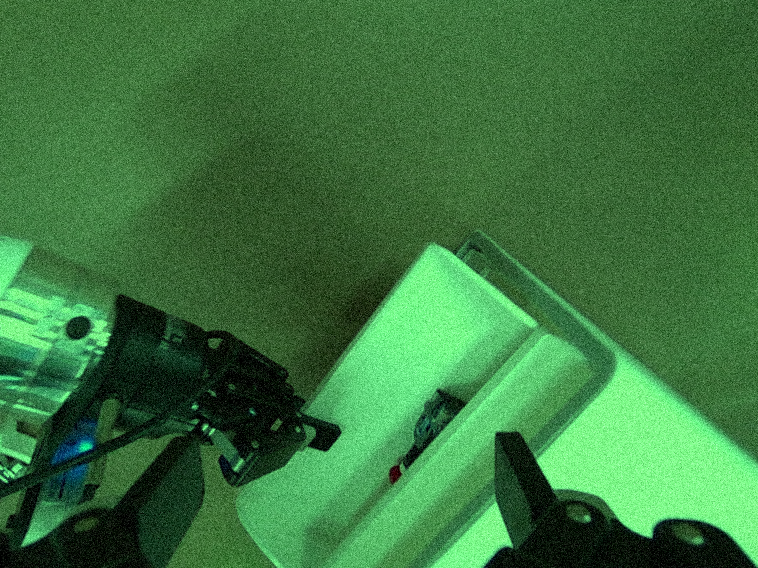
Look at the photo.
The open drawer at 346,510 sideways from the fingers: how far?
left: 1.6 cm
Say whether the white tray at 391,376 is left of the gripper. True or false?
false
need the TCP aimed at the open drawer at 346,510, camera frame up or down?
down
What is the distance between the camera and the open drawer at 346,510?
41.2 cm
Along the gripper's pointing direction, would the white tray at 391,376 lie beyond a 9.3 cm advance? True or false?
true
